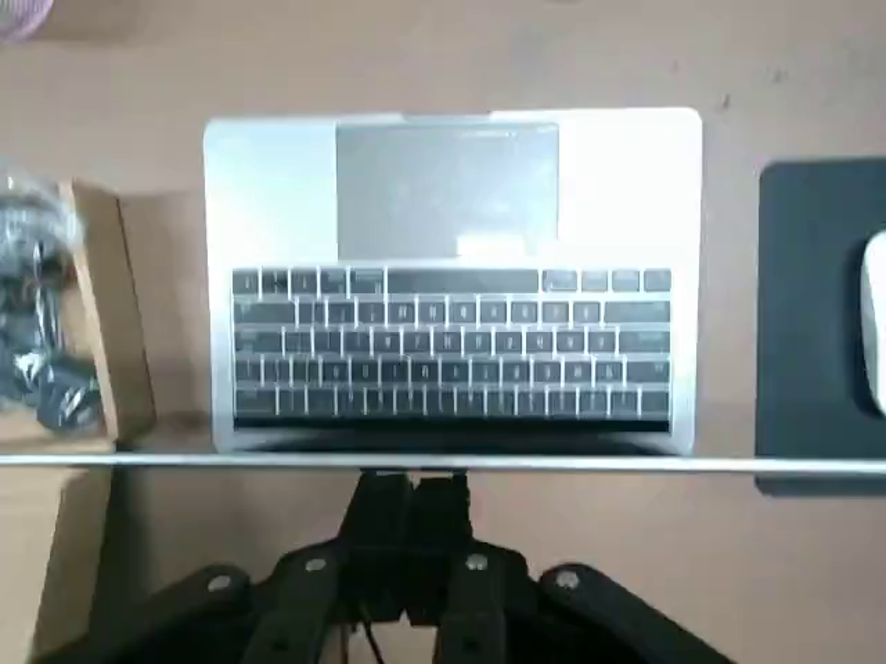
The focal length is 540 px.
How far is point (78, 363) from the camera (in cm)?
33.3
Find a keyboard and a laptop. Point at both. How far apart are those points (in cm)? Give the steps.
Keyboard: at (334, 342), depth: about 33.9 cm
Laptop: at (475, 282), depth: about 33.1 cm
Offset in the image plane: about 9.6 cm
Depth offset = 33.9 - 33.1 = 0.8 cm
Total distance = sqrt(offset in the image plane^2 + depth offset^2) = sqrt(9.6^2 + 0.8^2) = 9.6 cm
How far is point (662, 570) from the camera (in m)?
0.34
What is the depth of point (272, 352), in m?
0.34
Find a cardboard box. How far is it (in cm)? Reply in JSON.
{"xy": [100, 305], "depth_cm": 31.3}
